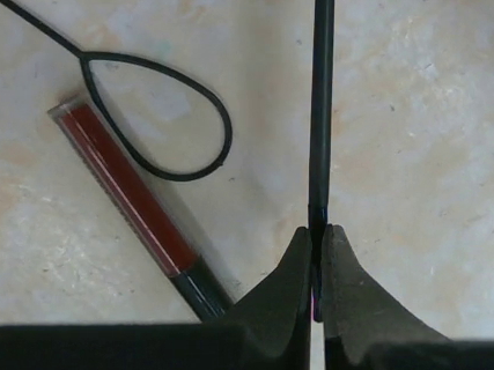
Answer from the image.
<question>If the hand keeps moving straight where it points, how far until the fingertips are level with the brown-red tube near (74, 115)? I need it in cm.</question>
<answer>In the pointing direction, the distance still to close between the jaws and the brown-red tube near (74, 115) is 3.0 centimetres.</answer>
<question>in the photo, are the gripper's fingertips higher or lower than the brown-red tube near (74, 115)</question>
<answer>The gripper's fingertips are lower in the photo.</answer>
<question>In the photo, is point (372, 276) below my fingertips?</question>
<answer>Yes.</answer>
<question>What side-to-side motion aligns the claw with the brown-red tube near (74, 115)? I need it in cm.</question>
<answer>Centering the tool tip on the brown-red tube near (74, 115) calls for a sideways translation of 7.5 centimetres to the left.</answer>
